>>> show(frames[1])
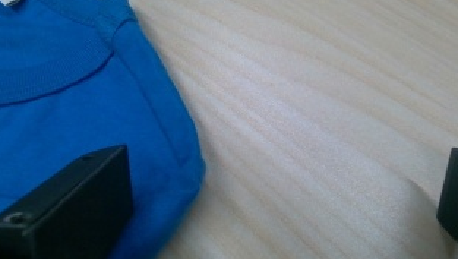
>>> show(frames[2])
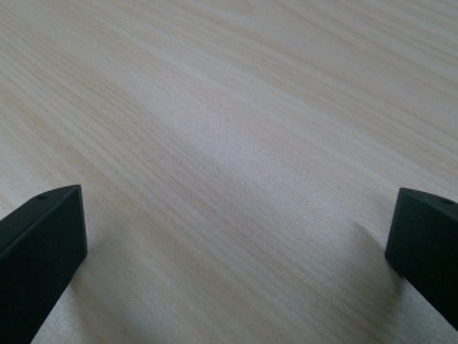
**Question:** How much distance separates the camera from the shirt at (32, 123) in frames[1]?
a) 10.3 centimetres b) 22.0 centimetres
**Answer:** a)

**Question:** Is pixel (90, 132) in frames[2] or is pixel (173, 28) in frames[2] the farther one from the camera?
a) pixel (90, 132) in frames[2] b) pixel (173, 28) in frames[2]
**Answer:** b)

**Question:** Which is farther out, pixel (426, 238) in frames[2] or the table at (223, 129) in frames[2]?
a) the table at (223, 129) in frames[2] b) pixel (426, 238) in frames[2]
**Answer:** a)

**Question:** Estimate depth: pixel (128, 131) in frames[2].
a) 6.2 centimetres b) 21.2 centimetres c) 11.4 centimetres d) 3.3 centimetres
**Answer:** c)

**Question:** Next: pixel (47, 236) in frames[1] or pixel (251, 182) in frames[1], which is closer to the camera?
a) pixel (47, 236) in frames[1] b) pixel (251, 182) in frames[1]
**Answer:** a)

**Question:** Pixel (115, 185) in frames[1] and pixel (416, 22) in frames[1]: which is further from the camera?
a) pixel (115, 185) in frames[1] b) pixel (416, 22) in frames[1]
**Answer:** b)

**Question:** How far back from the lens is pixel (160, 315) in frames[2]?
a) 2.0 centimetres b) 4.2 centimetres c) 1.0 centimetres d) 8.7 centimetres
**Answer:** d)

